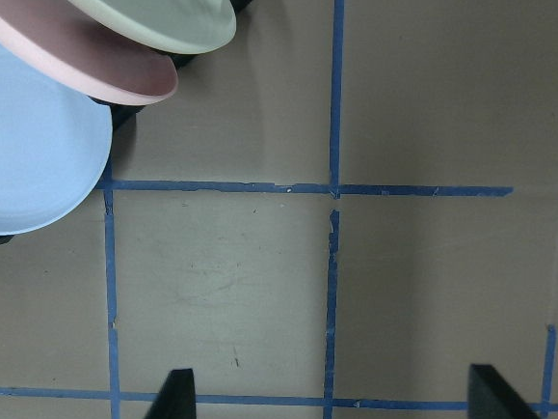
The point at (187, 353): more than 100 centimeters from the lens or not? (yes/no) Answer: no
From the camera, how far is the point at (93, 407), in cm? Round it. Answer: approximately 51 centimeters
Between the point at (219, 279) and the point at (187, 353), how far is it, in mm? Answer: approximately 93 millimeters
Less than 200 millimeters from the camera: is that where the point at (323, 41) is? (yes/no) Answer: no
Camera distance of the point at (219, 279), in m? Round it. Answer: approximately 0.48 meters
